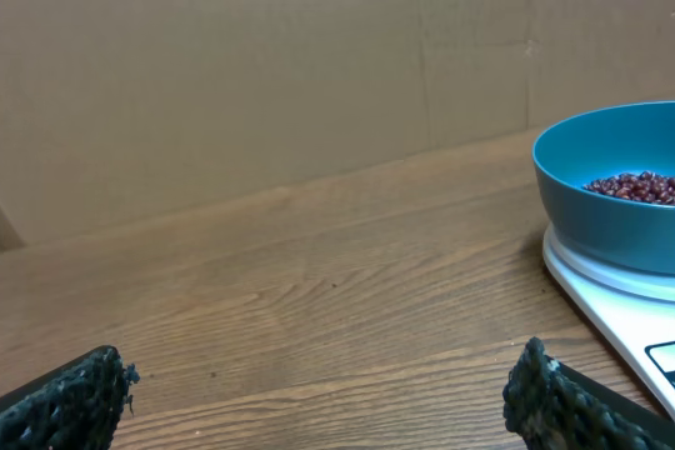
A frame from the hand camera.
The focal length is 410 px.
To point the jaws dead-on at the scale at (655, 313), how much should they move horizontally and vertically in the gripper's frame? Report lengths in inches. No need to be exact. Right by 8 in / down by 4 in
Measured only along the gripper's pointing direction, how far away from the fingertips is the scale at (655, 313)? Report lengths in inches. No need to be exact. 5 in
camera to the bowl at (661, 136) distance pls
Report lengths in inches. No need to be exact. 13 in
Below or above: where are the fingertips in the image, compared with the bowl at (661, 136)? Below
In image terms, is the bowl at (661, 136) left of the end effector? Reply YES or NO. NO
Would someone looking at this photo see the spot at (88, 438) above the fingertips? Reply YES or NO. NO
